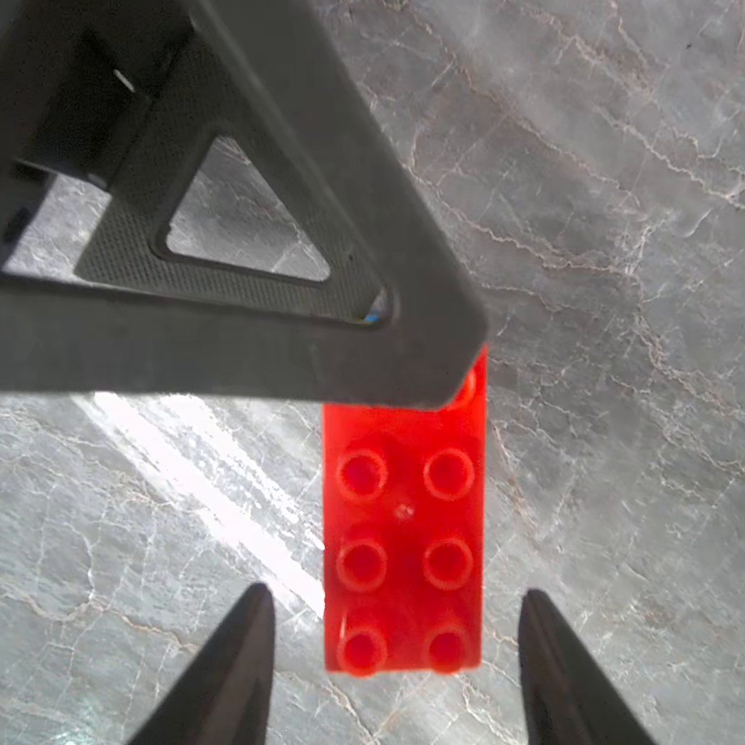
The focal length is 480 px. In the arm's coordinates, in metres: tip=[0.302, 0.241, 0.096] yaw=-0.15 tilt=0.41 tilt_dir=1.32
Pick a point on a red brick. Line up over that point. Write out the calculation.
Red brick: at (403, 521)
Spot straight below the gripper: (396, 617)
Gap right in the image ≈ 0.001 m
Gap up in the image ≈ 0.021 m
Image right, in the arm's axes = (cos(yaw), sin(yaw)) = (cos(-0.15), sin(-0.15)) = (0.989, -0.149)
Image up, in the arm's axes = (-sin(yaw), cos(yaw)) = (0.149, 0.989)
Move = gap right × image right + gap up × image up = 0.001 × (0.989, -0.149) + 0.021 × (0.149, 0.989) = (0.004, 0.021) m
Goal = tip + move = (0.302, 0.241) + (0.004, 0.021) = (0.306, 0.262) m
Length of the move = √(0.004² + 0.021²) = 0.021 m
Already lined up (within 0.02 m)? 0.021 ≥ 0.02, so no
